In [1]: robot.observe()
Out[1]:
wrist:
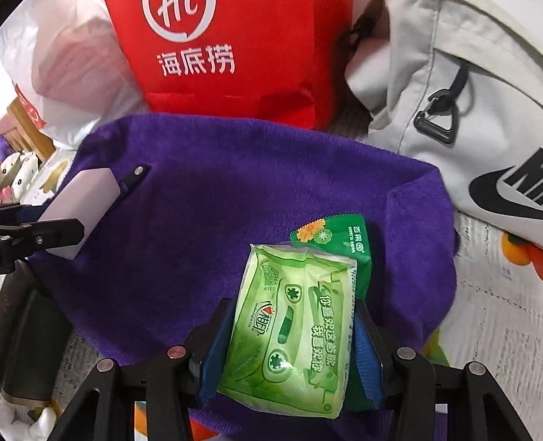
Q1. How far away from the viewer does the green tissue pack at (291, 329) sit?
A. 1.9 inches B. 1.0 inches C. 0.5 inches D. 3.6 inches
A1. D

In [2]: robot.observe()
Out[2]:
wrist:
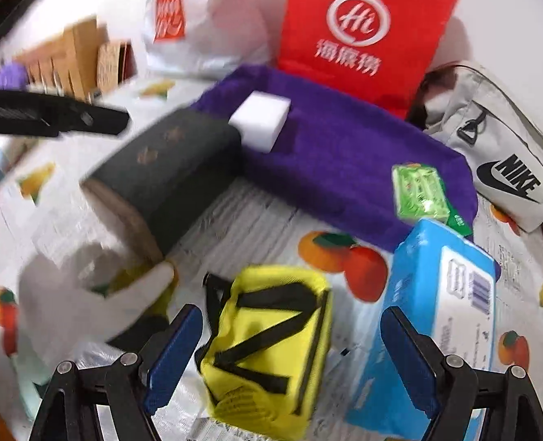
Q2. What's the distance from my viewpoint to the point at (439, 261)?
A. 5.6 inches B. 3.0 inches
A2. A

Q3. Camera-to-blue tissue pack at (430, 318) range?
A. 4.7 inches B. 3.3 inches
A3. A

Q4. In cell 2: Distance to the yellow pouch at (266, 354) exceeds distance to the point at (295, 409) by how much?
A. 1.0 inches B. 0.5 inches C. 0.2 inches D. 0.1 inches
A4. A

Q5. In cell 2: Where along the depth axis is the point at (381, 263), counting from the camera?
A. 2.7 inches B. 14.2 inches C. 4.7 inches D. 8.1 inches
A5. D

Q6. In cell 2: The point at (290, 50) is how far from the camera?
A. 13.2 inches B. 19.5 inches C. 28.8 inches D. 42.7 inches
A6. A

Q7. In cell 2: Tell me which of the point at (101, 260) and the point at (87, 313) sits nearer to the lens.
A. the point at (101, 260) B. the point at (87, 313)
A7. B

